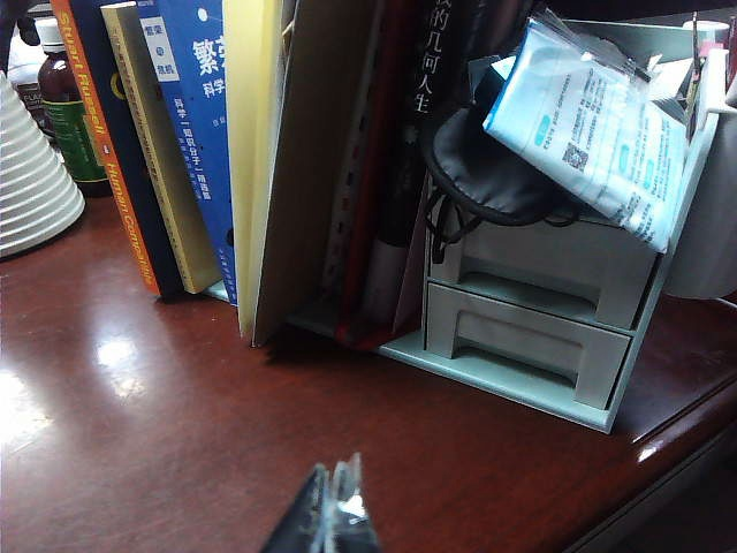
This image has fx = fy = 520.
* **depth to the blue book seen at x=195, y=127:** 33.3 centimeters
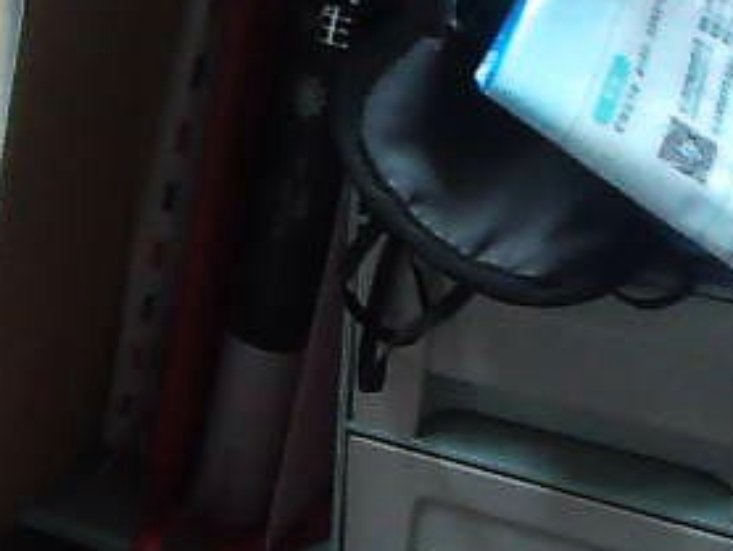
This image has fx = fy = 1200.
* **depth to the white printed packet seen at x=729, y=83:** 25.5 centimeters
